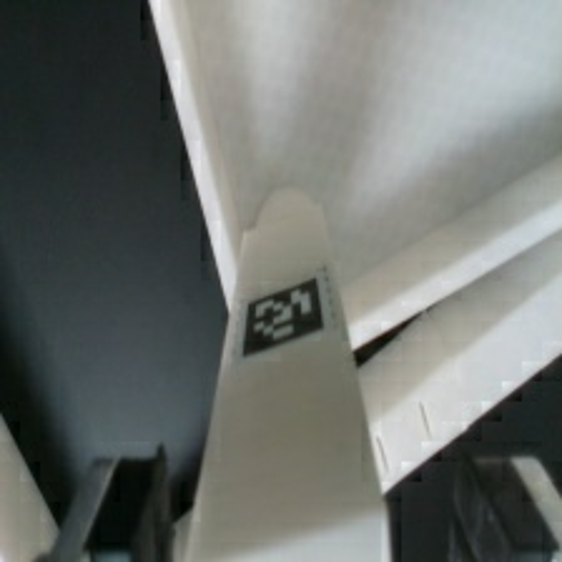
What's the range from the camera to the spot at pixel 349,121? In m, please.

0.174 m

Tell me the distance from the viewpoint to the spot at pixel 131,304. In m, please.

0.191 m

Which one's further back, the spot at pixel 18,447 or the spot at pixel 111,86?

The spot at pixel 18,447

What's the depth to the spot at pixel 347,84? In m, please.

0.171 m

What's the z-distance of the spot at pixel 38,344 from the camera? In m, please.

0.195 m

